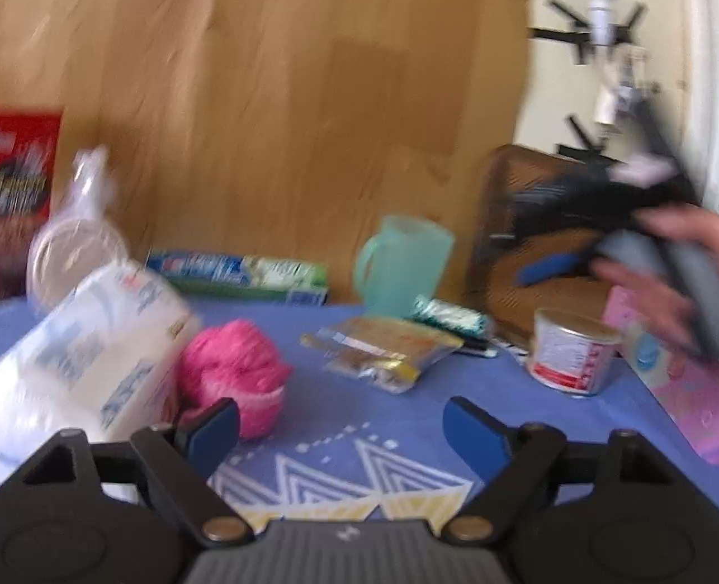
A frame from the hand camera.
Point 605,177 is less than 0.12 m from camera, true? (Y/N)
N
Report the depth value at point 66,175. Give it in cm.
About 32.6 cm.
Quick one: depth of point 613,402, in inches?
12.2 in, roughly.
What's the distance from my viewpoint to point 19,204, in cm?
About 29.0 cm from the camera.
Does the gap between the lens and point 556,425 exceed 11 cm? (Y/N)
Y
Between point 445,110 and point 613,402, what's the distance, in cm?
Somewhere around 39.1 cm.
